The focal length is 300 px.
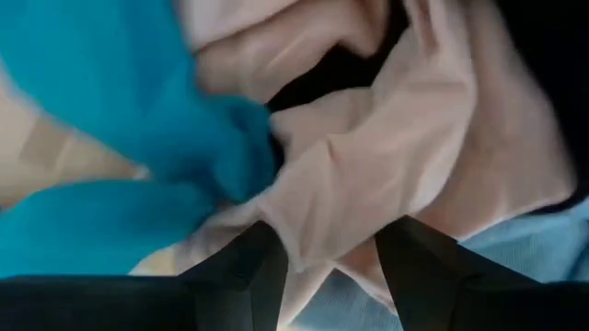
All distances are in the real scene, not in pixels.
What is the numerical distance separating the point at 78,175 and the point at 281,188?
13.3 cm

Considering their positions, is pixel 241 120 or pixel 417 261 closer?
pixel 417 261

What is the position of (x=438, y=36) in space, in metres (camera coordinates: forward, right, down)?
(0.087, 0.042, -0.039)

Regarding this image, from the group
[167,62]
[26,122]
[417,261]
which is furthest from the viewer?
[26,122]

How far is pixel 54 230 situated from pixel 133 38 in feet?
0.268

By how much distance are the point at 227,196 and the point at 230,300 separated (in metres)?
0.060

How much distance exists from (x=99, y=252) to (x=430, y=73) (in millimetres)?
135

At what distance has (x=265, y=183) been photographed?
0.345 feet

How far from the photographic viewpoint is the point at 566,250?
0.402ft

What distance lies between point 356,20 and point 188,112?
0.213 ft

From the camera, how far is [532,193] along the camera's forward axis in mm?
107

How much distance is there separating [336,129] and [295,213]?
0.030 m

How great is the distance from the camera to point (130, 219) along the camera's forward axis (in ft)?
0.365

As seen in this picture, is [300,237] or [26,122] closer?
[300,237]

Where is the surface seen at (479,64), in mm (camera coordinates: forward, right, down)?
(100, 62, -35)

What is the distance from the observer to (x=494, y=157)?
0.107 metres

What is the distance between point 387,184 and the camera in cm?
9.0

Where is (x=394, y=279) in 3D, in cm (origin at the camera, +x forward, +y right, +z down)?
(8.4, 2.8, 3.2)

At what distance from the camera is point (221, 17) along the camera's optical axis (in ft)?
0.324

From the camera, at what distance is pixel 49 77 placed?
0.098 meters

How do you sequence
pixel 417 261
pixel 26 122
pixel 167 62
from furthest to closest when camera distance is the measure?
pixel 26 122 > pixel 167 62 > pixel 417 261

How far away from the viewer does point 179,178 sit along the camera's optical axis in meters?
0.111

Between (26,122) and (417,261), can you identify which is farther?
(26,122)
